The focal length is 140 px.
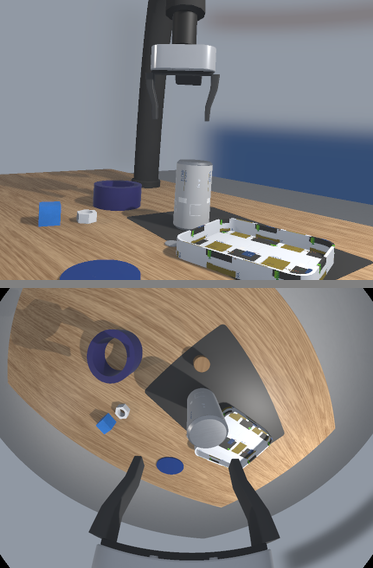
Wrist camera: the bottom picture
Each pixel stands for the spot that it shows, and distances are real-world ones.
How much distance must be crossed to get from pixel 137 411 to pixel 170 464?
0.209 meters

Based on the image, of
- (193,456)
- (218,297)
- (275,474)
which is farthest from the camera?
(275,474)

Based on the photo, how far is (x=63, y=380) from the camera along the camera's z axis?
0.868 feet

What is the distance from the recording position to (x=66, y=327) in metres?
0.185

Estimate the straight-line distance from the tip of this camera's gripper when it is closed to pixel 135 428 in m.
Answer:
0.262

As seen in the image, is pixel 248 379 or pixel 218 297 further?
pixel 248 379

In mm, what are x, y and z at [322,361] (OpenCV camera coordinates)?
(1247, -612, 740)

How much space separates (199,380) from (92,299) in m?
0.314

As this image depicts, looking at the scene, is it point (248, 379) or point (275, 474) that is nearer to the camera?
point (248, 379)

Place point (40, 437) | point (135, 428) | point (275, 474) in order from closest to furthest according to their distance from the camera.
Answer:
1. point (135, 428)
2. point (275, 474)
3. point (40, 437)

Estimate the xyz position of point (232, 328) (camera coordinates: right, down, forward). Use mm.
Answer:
(89, -194, 216)

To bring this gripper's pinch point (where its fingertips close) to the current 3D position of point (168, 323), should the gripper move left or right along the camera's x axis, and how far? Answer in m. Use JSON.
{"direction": "left", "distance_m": 0.034}

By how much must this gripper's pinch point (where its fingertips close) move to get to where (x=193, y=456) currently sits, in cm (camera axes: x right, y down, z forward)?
(2.0, 4.9, 28.0)

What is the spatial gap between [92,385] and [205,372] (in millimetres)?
275

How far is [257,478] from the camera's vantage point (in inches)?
20.27

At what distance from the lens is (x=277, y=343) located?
22.2 cm

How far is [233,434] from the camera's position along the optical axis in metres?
0.367

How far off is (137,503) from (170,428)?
2.463 meters

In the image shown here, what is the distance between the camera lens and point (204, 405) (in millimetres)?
222

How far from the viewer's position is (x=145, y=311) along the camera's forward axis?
0.195m

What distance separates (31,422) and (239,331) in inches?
100.72

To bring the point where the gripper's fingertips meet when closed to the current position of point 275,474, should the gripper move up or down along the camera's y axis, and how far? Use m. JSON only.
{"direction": "down", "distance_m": 0.169}

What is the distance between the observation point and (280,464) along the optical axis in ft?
1.514

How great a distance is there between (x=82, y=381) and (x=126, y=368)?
0.549ft

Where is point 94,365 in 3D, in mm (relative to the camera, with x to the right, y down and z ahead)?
(-178, -120, 213)

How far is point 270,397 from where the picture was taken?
11.87 inches
